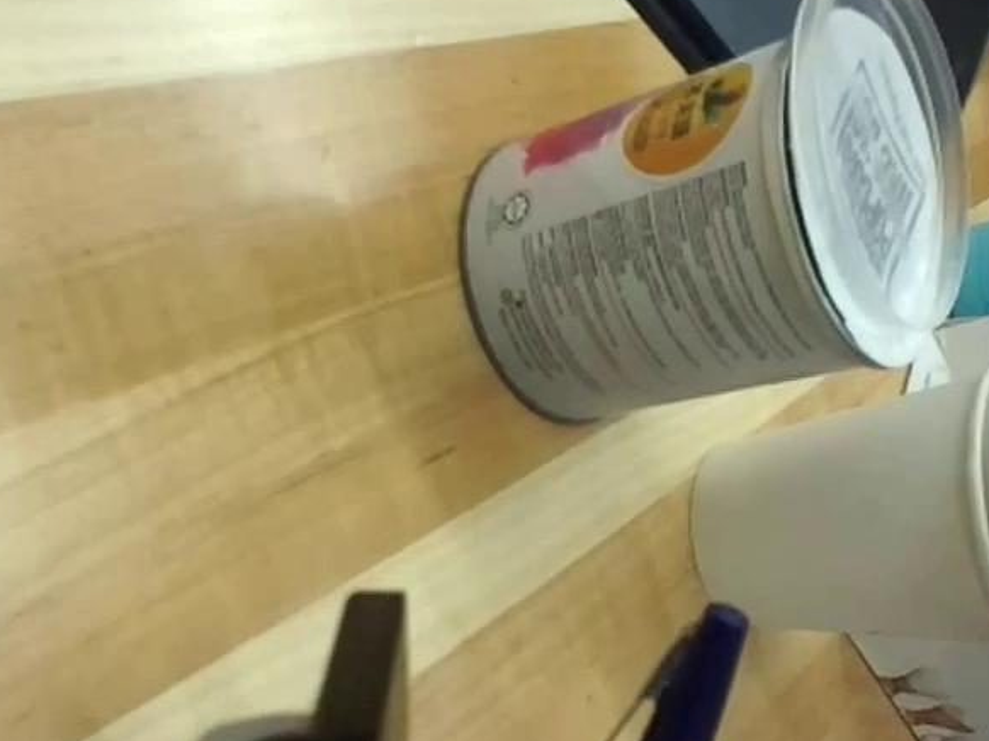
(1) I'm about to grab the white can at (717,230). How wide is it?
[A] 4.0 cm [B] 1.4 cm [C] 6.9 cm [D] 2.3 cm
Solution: C
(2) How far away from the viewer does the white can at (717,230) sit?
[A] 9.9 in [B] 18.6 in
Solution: A
